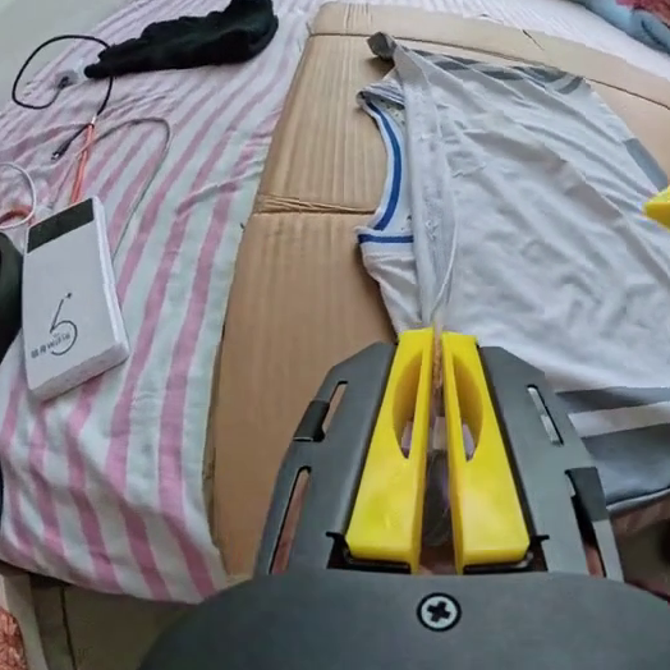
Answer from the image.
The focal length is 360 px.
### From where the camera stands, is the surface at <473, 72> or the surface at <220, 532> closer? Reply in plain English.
That would be the surface at <220, 532>.

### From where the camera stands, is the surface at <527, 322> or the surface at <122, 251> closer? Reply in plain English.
That would be the surface at <527, 322>.

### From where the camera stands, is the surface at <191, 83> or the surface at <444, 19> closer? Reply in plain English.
That would be the surface at <191, 83>.

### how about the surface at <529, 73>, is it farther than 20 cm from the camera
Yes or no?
yes

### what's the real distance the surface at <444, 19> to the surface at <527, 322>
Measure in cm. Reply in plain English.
They're about 80.1 cm apart.

